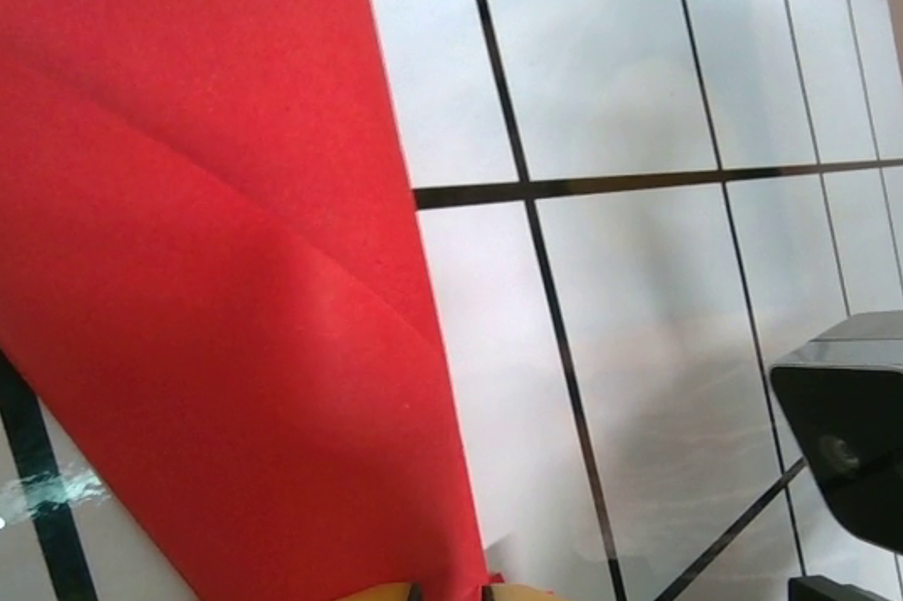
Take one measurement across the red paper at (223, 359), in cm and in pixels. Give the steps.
Actual size ≈ 5.0 cm
Opposite edges: (43, 397), (434, 315)
Size in the image = √((434 − 43)² + (397 − 315)²) = 400 px
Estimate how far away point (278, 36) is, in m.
0.084
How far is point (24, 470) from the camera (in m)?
0.074
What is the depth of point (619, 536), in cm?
15.0
